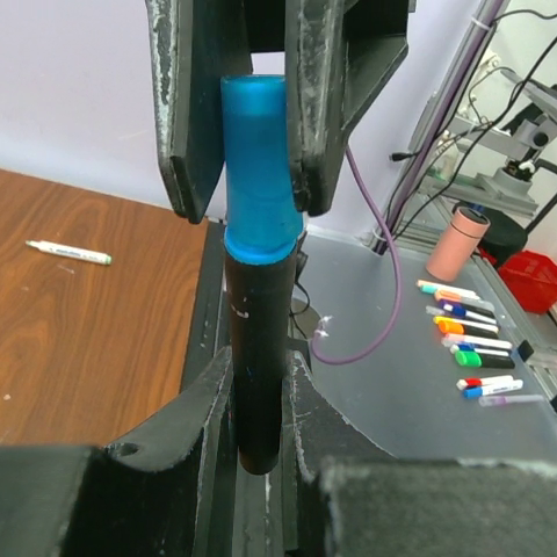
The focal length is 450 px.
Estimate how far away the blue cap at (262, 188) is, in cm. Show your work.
Actual span ≈ 3.5 cm
Edge pixels: (260, 76), (264, 263)
Apparent span = sqrt((264 - 260)^2 + (263 - 76)^2) = 187 px
Distance from the camera = focal length * actual span / apparent span = 450 * 3.5 / 187 = 8.4 cm
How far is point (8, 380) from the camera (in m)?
0.450
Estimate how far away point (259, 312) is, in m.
0.099
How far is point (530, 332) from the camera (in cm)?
82.1
